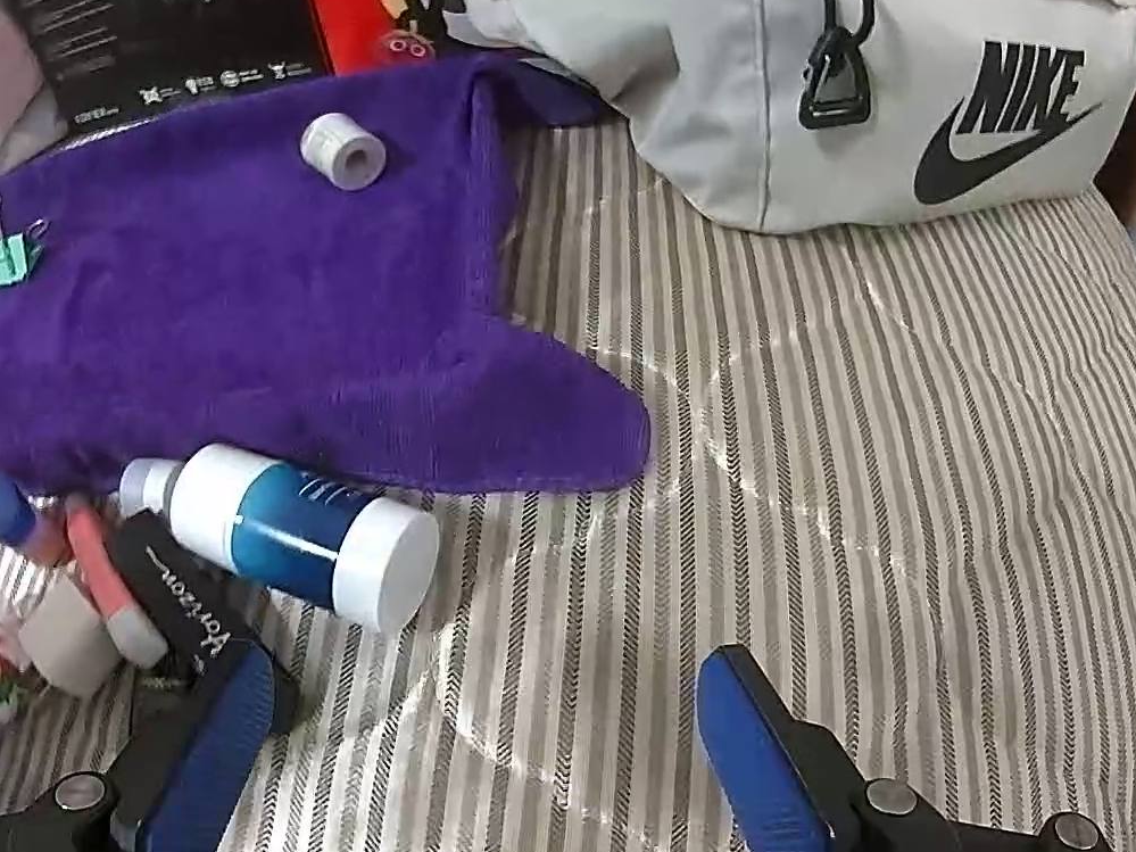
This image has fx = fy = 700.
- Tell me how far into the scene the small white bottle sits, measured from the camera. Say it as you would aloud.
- Seven inches
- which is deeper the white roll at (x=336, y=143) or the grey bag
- The white roll
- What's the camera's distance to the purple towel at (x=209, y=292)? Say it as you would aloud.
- Eleven inches
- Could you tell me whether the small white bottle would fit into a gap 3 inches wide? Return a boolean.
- True
